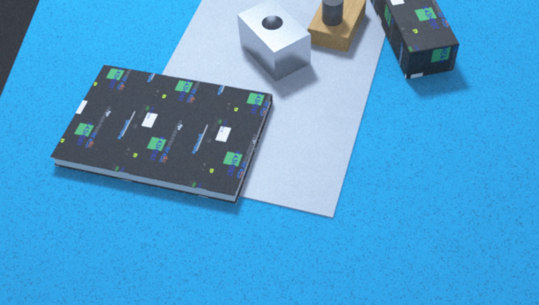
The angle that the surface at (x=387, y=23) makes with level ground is 90°.
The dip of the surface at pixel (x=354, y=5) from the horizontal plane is 0°.
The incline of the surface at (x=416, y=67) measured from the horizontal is 90°.
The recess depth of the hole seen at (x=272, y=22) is 1.6 cm.
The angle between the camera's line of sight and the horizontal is 53°.
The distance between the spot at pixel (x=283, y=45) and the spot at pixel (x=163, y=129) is 15.0 cm.
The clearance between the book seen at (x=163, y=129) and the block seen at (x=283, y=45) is 2.8 cm.
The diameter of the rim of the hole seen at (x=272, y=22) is 2.3 cm.
